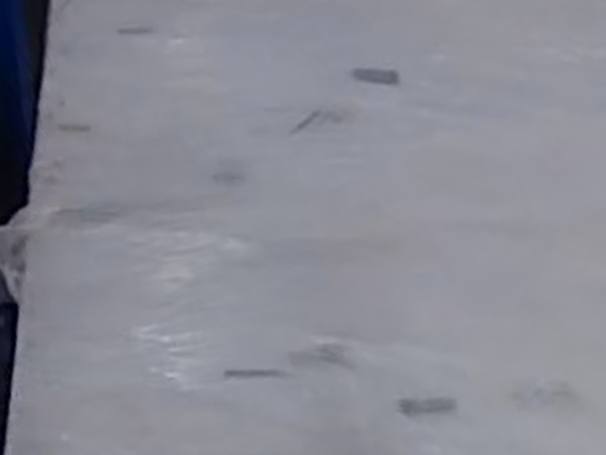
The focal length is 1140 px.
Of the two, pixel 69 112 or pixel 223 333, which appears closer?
pixel 223 333

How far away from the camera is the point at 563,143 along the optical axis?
118.6cm

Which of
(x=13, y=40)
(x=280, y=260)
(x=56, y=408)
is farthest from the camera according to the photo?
(x=13, y=40)

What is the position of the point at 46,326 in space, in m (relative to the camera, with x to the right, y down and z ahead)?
(-0.226, 0.088, 0.993)

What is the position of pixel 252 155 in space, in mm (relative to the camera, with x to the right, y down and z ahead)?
(-51, -72, 1132)

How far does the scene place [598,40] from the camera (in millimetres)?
1309

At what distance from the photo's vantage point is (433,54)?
1.262 metres

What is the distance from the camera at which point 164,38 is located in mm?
1233

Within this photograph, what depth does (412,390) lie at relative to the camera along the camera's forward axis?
0.989 metres

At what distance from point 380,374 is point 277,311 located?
108mm

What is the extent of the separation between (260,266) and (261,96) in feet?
0.725

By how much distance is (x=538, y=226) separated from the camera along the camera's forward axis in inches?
43.49

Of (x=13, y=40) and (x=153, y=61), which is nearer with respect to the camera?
(x=153, y=61)

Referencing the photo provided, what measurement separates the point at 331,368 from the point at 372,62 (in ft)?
1.280

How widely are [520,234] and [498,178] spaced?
2.75 inches

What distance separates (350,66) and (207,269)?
0.316m

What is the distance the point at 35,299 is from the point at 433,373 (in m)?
0.357

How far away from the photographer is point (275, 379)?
3.225 feet

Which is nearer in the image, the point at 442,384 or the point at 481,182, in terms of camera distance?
the point at 442,384

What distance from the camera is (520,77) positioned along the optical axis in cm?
125.2

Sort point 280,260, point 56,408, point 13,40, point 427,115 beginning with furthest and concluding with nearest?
point 13,40, point 427,115, point 280,260, point 56,408

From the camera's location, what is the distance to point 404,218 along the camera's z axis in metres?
1.099

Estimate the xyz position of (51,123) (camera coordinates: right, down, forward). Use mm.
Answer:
(-257, -106, 1141)
